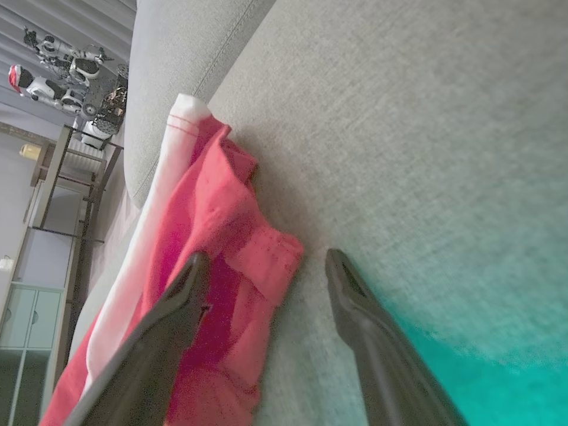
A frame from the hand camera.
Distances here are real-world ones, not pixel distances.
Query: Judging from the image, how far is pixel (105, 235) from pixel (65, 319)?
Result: 25.6 in
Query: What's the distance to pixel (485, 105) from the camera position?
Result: 3.3 in
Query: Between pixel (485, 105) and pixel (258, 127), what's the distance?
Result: 4.3 in
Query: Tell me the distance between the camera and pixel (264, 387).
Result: 4.4 in
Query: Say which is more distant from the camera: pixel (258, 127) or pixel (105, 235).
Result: pixel (105, 235)
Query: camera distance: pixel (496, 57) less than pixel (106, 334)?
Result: yes
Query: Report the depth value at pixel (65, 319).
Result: 73.2 in
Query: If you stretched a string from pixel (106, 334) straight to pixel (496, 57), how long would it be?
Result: 8.6 in
